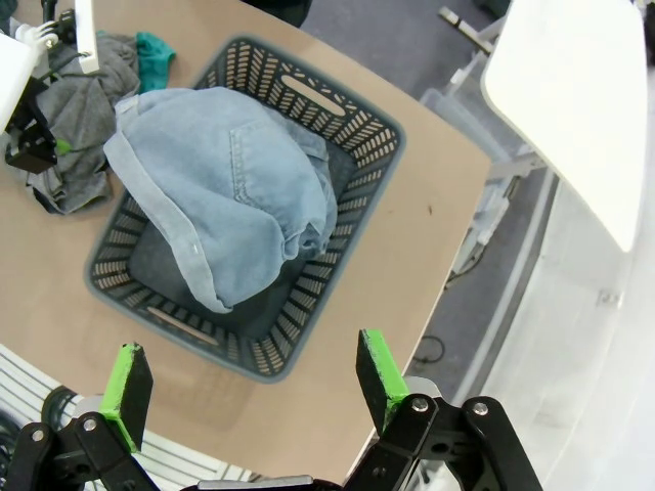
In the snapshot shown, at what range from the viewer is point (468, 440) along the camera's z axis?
0.287 feet

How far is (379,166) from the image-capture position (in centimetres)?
40.2

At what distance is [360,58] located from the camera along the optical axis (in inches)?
56.84

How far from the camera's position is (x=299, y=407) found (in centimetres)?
47.2

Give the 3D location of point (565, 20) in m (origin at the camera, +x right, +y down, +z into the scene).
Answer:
(0.601, -0.584, 0.662)

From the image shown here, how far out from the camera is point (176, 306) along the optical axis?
0.413 meters

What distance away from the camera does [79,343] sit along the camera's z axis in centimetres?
39.2

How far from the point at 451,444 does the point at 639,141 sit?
112.2 cm

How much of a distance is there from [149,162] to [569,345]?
1547mm

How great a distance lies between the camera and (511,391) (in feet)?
4.612

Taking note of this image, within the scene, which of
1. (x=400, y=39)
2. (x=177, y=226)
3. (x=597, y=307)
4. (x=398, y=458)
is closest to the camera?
(x=398, y=458)

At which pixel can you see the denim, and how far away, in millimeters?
[224,193], 309 millimeters

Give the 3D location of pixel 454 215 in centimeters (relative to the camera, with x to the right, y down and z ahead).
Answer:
(19.2, -5.6, 53.5)

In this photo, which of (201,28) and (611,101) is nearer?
(201,28)

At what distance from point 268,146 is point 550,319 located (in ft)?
5.045

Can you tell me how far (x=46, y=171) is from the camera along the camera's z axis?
13.35 inches

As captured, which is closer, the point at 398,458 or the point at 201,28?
the point at 398,458

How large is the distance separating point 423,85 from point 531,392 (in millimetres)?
1414
